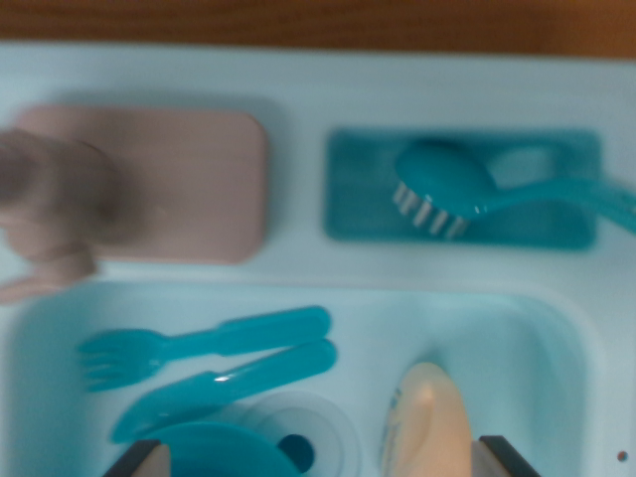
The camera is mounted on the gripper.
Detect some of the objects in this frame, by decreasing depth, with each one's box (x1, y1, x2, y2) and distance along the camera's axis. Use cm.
- teal toy knife: [111, 339, 337, 443]; 27.0 cm
- teal toy fork: [78, 306, 331, 392]; 26.6 cm
- teal bowl: [145, 421, 299, 477]; 26.3 cm
- light blue toy sink: [0, 44, 636, 477]; 24.9 cm
- teal scrub brush: [394, 141, 636, 239]; 21.0 cm
- beige plastic bottle: [382, 363, 472, 477]; 20.6 cm
- taupe toy faucet: [0, 105, 267, 304]; 16.8 cm

